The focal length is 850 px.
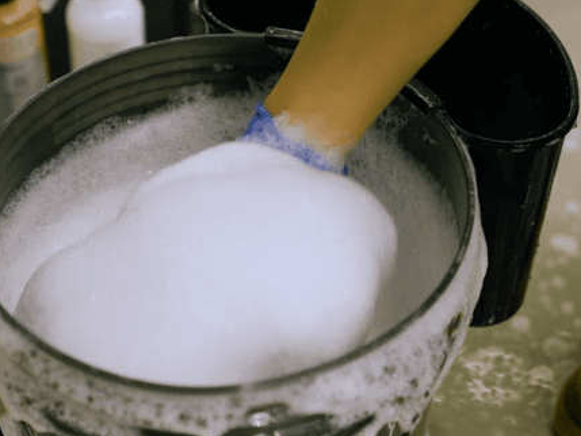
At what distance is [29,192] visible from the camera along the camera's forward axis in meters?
0.53

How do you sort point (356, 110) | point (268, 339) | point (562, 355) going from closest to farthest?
point (268, 339) → point (356, 110) → point (562, 355)

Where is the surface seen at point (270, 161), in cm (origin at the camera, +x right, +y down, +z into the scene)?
(-1, -4, 53)

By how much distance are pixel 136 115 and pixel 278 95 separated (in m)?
0.10

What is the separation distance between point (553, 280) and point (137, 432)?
21.3 inches

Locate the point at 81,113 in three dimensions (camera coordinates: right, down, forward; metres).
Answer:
(-0.13, -0.07, 0.54)

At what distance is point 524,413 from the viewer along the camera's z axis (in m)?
0.72

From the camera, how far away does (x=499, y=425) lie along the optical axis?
0.71 metres

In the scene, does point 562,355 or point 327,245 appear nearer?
point 327,245

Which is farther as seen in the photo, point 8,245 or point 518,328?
point 518,328

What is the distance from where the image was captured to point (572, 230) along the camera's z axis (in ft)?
2.83

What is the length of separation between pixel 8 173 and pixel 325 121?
7.7 inches

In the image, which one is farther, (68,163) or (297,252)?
(68,163)

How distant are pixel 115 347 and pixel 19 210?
138 mm

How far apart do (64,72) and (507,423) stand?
62 cm

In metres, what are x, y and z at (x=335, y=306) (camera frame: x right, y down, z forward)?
(0.02, 0.05, 0.46)

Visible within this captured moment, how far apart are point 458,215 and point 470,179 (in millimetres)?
23

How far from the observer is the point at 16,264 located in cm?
52

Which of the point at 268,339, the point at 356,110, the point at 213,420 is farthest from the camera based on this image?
the point at 356,110

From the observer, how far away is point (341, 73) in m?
0.52

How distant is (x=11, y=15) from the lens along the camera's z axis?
79 cm

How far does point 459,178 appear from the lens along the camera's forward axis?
1.53 feet

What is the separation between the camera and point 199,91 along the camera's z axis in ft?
1.89
